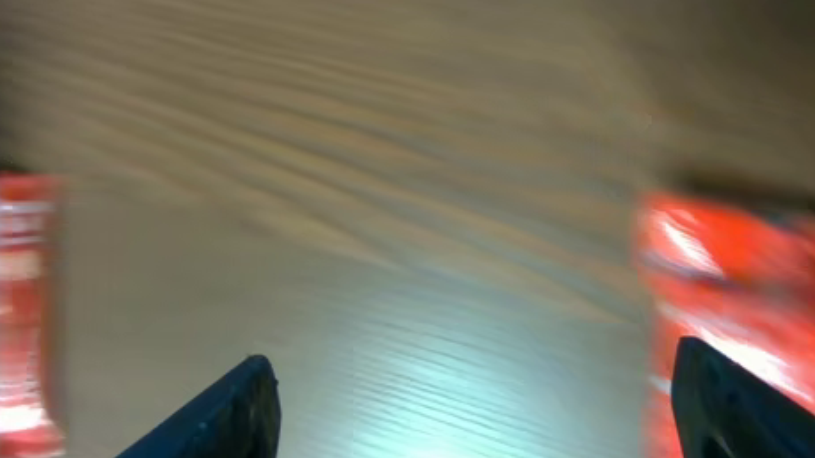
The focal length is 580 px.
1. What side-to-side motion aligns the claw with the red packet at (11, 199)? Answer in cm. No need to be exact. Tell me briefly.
It comes to 26 cm left.
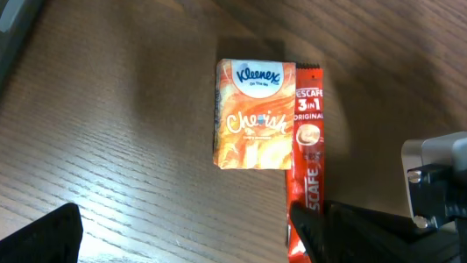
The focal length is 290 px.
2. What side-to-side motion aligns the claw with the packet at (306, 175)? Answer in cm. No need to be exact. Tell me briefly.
It comes to 8 cm right.
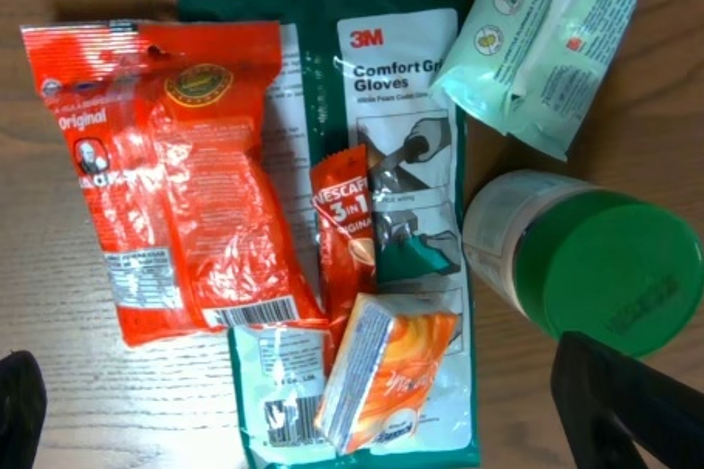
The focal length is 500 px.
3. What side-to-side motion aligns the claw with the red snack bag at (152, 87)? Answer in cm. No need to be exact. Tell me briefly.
It comes to 6 cm left.
